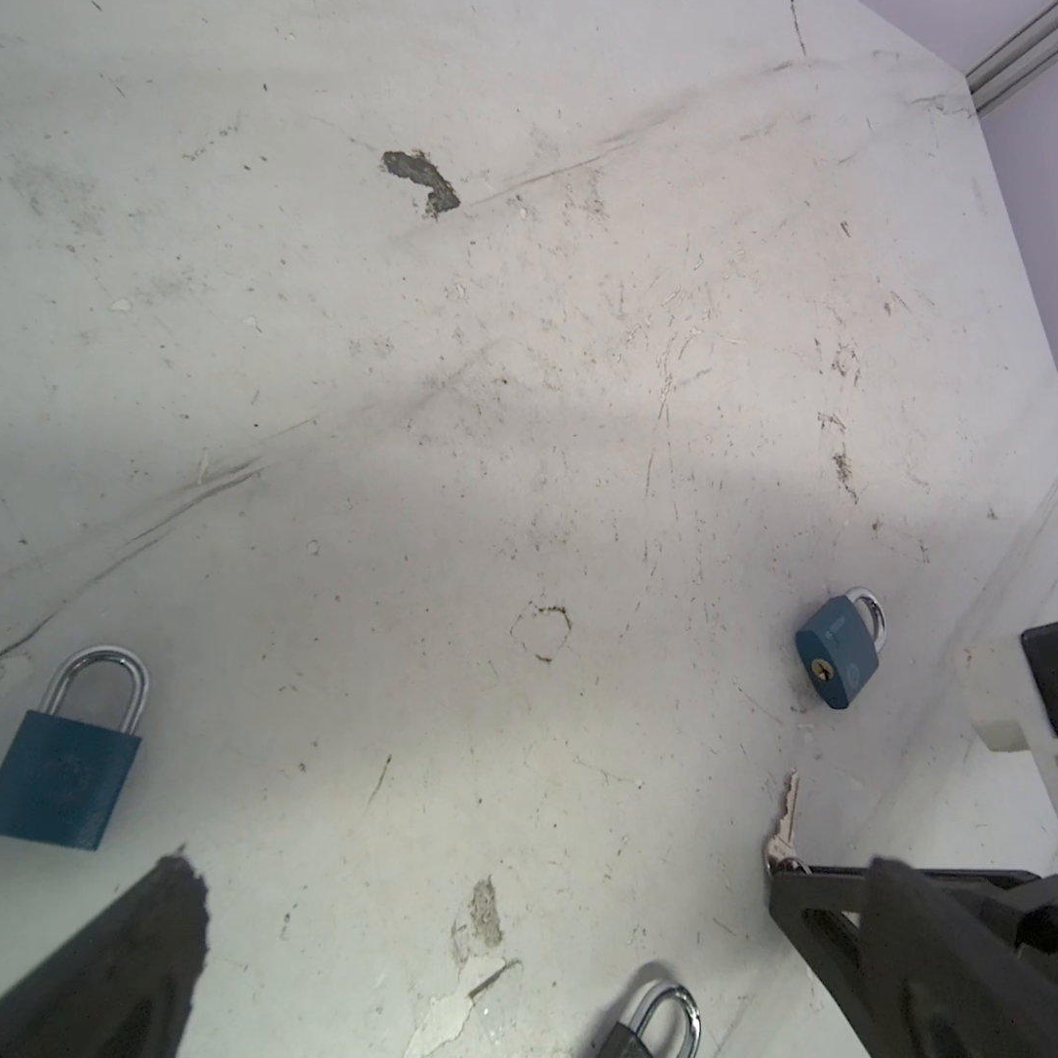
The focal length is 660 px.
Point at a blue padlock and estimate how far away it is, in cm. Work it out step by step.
Position in the image: (840, 642)
Endpoints: (815, 614), (874, 673)
Span in the image = sqrt((874 - 815)^2 + (673 - 614)^2) = 83 px
Real span ≈ 4.0 cm
Depth = focal length * real span / span in the image = 660 * 4.0 / 83 = 31.8 cm
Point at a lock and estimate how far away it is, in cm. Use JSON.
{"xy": [59, 780], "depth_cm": 14.9}
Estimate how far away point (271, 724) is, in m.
0.183
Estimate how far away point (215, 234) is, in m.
0.209
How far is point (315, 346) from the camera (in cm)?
21.7
